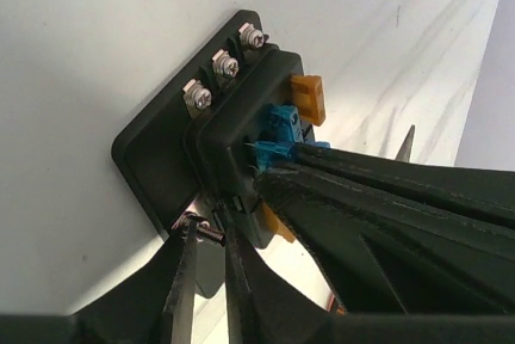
please estimate depth for the orange terminal block located at (306,87)
Answer in a sentence.
Answer: The orange terminal block located at (306,87) appears at a camera distance of 15.2cm.
what length is the orange terminal block located at (306,87)
Answer in a sentence.
Answer: The actual length of the orange terminal block located at (306,87) is close to 1.5cm.
